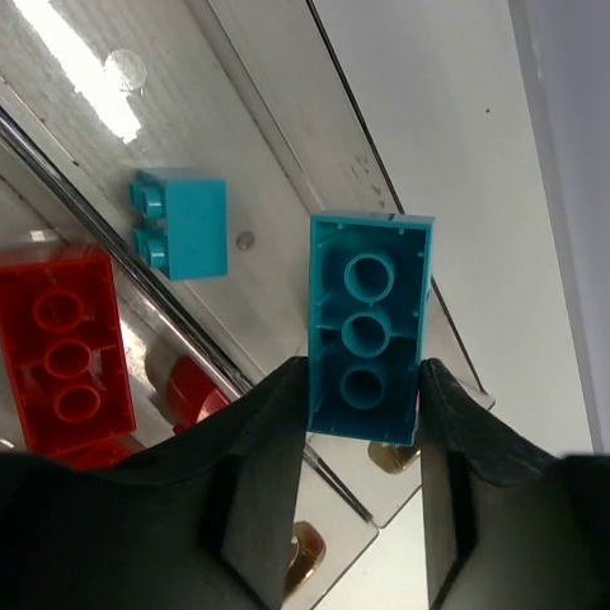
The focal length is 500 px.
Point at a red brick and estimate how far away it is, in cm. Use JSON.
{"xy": [59, 351], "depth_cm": 15.3}
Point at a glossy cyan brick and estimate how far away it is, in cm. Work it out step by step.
Pixel: (367, 319)
Endpoints: (366, 439), (372, 215)
Size in pixels = √((372 − 366)² + (439 − 215)²) = 224 px
Real size ≈ 6.3 cm
Depth = focal length × real size / size in pixels = 500 × 6.3 / 224 = 14.1 cm
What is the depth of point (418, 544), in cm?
35.6
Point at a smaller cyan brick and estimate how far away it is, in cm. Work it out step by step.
Pixel: (184, 225)
Endpoints: (177, 177), (179, 280)
Size in pixels = √((179 − 177)² + (280 − 177)²) = 103 px
Real size ≈ 3.2 cm
Depth = focal length × real size / size in pixels = 500 × 3.2 / 103 = 15.5 cm
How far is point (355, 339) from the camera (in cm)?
13.7
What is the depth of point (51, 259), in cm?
14.3
